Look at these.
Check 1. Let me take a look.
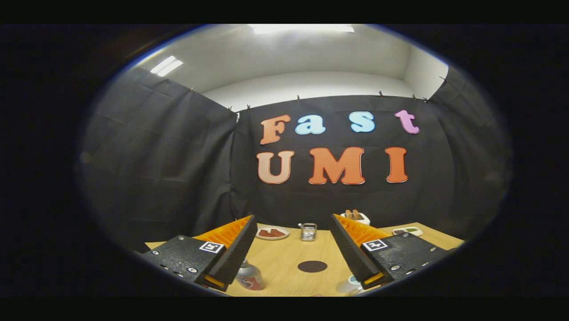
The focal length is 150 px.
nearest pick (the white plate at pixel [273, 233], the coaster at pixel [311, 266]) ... the coaster
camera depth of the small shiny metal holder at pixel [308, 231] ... 684 mm
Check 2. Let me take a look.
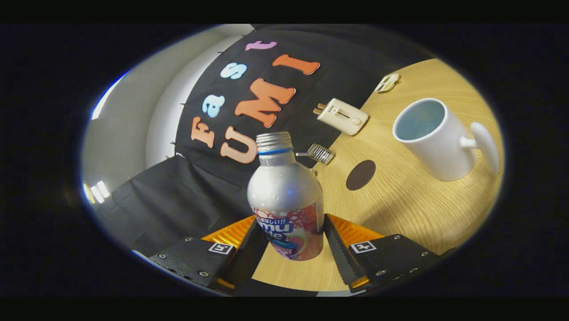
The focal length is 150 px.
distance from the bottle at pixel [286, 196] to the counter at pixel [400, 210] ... 191 mm
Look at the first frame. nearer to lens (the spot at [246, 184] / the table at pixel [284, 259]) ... the table at pixel [284, 259]
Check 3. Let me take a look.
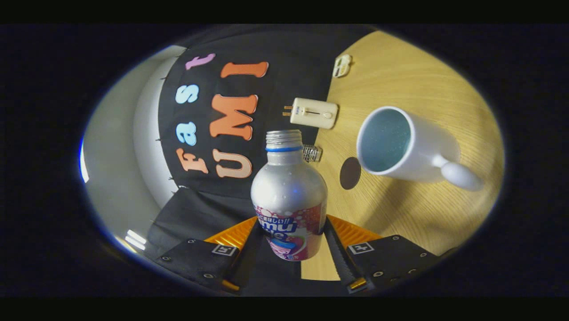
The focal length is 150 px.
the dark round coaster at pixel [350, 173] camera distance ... 353 mm
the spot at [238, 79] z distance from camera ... 673 mm
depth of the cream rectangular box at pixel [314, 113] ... 469 mm
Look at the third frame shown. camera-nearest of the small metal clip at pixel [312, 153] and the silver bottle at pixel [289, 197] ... the silver bottle
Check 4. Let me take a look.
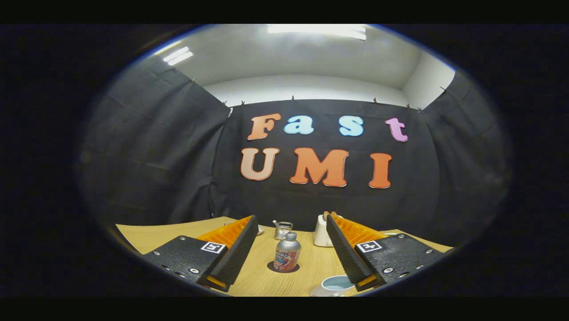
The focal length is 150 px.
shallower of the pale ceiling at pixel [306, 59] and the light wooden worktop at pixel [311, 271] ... the light wooden worktop
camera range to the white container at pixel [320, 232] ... 554 mm
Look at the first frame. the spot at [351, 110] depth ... 963 mm
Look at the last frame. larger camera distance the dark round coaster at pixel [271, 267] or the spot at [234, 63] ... the spot at [234, 63]
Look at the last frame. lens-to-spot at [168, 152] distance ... 756 mm
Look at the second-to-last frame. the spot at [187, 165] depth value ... 1041 mm
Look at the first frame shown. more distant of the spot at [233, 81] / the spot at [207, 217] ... the spot at [233, 81]
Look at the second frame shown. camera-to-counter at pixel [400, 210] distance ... 165 mm
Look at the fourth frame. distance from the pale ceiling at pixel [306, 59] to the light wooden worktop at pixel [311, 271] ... 1941 mm
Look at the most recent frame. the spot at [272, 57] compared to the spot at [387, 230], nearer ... the spot at [387, 230]
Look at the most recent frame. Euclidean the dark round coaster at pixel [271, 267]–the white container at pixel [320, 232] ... 274 mm
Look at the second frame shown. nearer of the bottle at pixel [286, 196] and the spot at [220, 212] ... the bottle at pixel [286, 196]
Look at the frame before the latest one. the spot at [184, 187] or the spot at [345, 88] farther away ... the spot at [184, 187]
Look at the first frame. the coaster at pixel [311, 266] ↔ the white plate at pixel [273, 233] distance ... 402 mm
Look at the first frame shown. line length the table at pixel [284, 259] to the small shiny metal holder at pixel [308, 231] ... 232 mm
